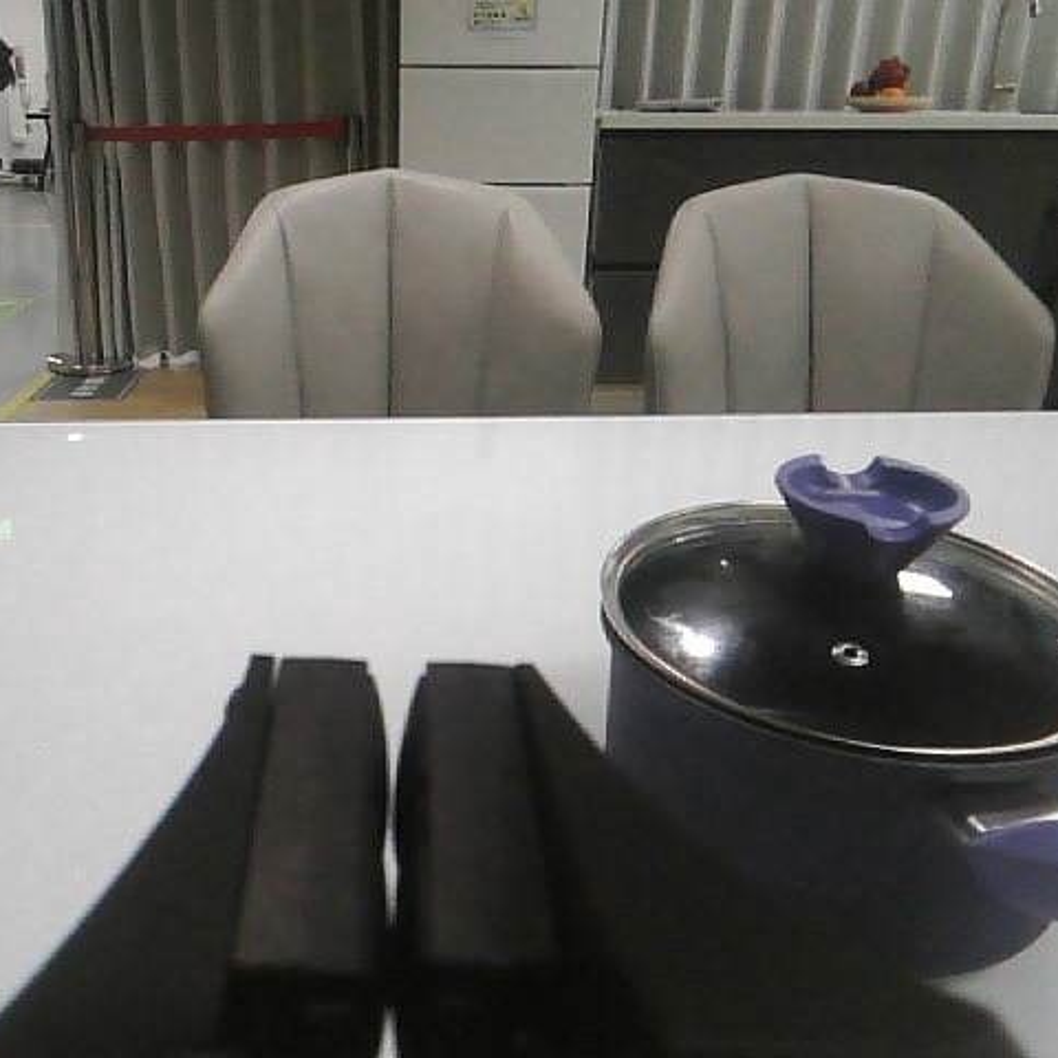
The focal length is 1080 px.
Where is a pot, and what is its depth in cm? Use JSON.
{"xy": [915, 803], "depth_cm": 30.6}
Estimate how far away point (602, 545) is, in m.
0.668
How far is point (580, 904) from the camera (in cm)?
8.3
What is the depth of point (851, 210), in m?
1.373
